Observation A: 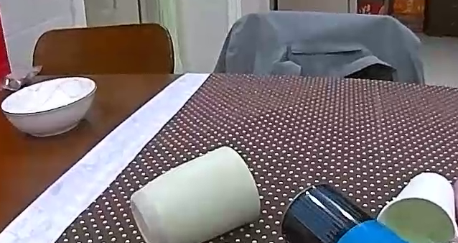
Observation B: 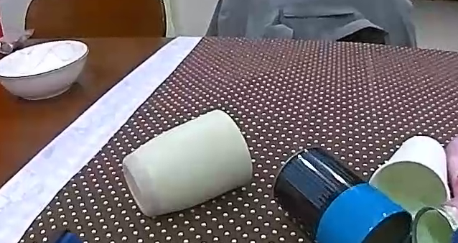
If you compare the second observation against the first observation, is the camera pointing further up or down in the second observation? down
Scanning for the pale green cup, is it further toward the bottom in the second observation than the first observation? no
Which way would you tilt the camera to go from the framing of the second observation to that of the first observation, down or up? up
